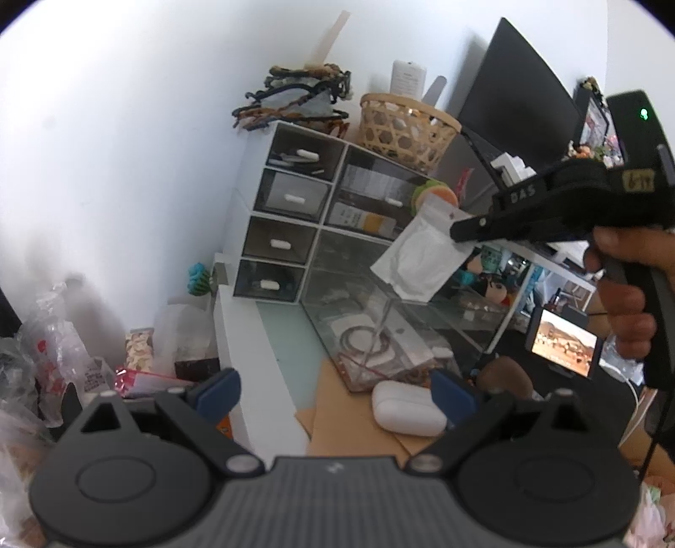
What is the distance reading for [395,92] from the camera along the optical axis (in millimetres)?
347

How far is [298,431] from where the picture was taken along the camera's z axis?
0.188 m

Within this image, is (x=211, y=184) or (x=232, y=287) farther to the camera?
(x=211, y=184)

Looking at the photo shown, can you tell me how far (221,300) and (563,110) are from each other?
30.25 inches

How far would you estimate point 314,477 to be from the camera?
56mm

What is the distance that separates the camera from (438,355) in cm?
24.3

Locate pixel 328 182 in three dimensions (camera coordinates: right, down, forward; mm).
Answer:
(-7, -114, 299)

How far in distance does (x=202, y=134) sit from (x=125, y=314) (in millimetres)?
295

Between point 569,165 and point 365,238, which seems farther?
point 365,238

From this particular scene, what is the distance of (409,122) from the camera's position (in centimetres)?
27.5

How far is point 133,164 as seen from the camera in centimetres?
32.1

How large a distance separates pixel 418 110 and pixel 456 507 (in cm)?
32.1

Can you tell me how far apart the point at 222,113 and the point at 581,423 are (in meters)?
0.450

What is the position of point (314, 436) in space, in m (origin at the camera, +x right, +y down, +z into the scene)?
(-0.013, 0.088, 0.180)

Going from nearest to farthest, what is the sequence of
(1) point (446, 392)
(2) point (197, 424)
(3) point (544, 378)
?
(2) point (197, 424) < (1) point (446, 392) < (3) point (544, 378)

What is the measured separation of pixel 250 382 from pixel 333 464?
0.168 meters

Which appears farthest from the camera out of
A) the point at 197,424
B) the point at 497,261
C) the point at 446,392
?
the point at 497,261

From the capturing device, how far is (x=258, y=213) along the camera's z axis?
0.929 ft

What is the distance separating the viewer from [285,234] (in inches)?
12.03

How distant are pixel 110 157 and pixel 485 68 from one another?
575mm

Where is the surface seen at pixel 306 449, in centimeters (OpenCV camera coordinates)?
(-1.8, 9.5, 17.6)

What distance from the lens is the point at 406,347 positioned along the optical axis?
259 mm

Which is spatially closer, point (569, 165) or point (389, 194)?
point (569, 165)
